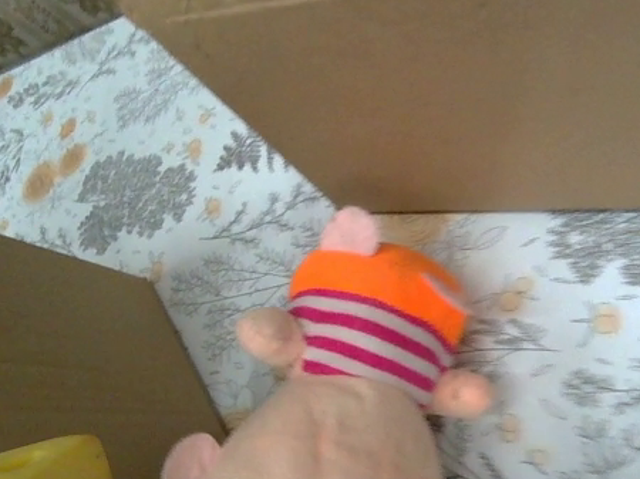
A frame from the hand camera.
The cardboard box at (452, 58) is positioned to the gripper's right.
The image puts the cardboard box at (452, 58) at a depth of 182 mm.
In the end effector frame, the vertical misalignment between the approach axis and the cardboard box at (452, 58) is 51 mm up.
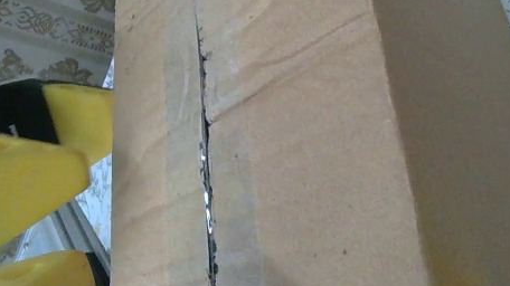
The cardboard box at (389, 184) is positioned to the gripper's right.
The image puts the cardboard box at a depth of 92 mm.
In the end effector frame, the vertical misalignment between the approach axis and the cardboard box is 17 mm up.
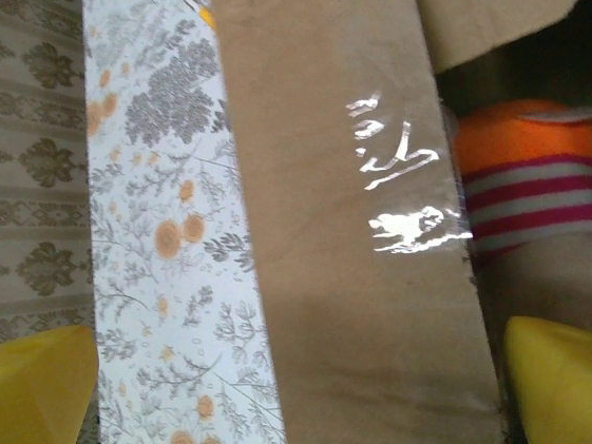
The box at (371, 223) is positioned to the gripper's right.
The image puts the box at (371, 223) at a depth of 102 mm.
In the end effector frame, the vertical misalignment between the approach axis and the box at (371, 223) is 20 mm up.
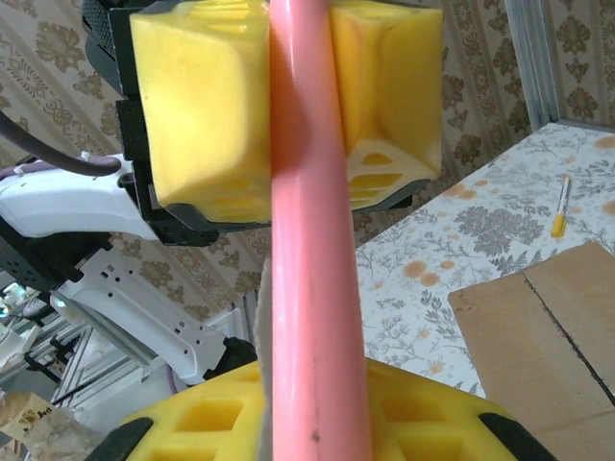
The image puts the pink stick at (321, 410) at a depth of 47 mm.
